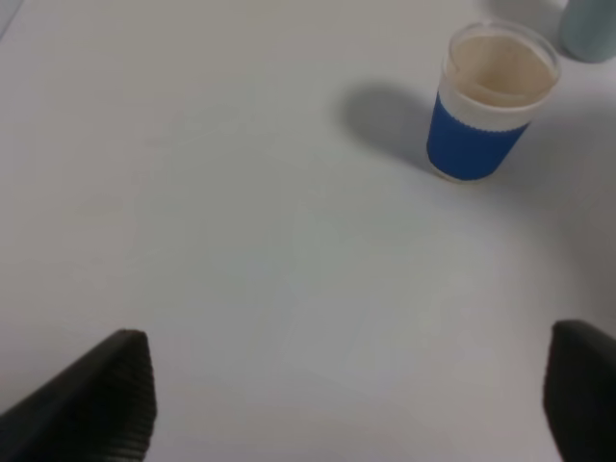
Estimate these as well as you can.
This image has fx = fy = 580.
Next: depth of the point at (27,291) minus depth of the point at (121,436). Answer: 252 millimeters.
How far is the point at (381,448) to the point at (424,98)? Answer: 280 millimeters.
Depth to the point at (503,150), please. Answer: 389 millimeters.
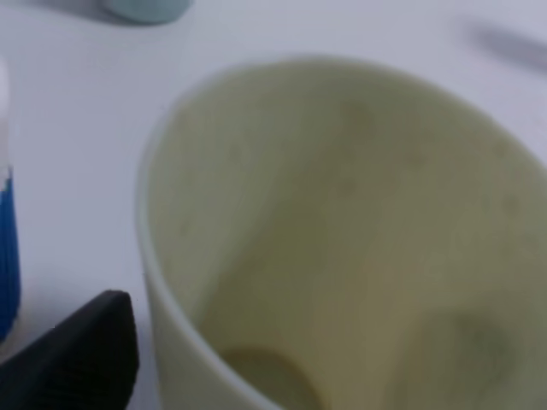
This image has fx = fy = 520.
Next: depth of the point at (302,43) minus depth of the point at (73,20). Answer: 43 millimeters.
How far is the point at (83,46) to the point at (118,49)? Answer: 17 millimeters.
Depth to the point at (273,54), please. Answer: 299 millimeters.
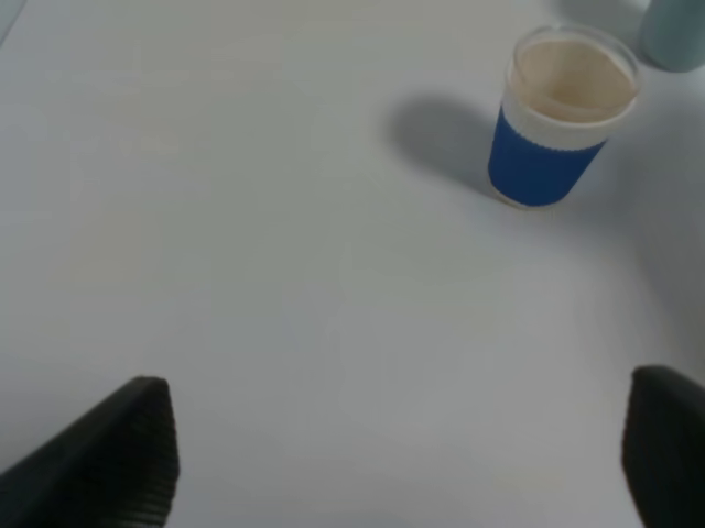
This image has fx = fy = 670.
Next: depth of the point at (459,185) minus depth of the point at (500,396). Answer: 86 millimeters.
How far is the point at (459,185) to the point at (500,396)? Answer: 148 millimeters.
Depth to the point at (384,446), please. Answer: 330 millimeters.
